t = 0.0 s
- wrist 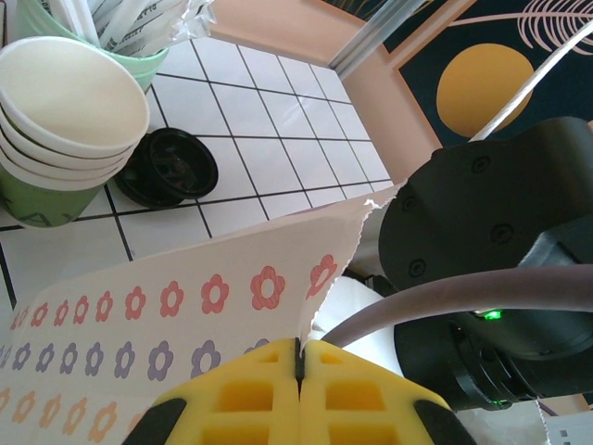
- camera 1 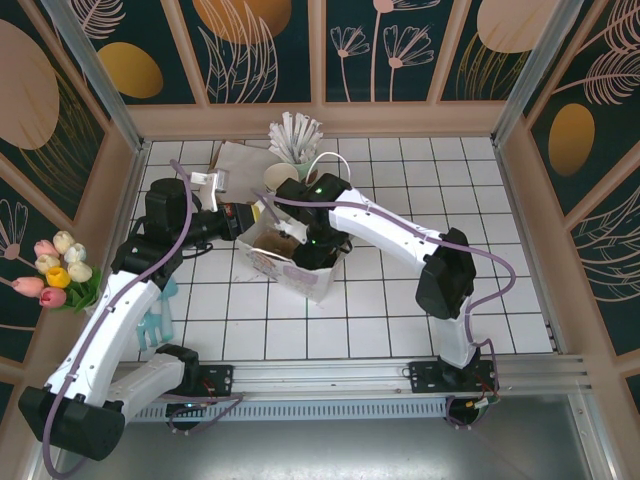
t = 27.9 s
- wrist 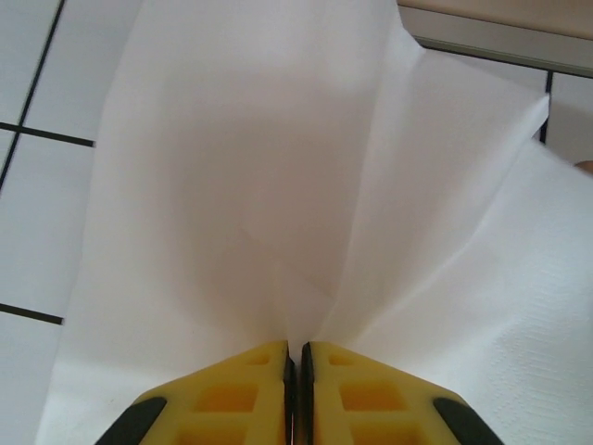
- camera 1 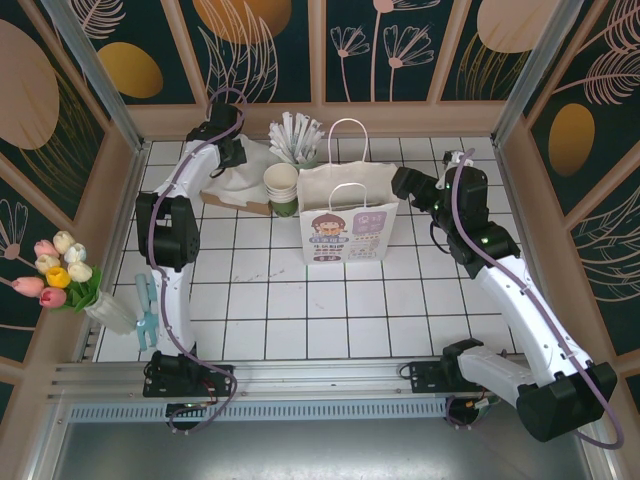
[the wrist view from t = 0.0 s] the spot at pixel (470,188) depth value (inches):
4.5
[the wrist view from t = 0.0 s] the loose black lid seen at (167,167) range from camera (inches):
16.3
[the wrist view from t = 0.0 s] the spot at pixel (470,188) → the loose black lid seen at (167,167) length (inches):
14.4
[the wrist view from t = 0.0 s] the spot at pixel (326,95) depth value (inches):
30.9
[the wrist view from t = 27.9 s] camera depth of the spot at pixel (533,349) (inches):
7.2
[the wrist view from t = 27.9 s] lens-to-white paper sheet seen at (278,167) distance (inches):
7.7
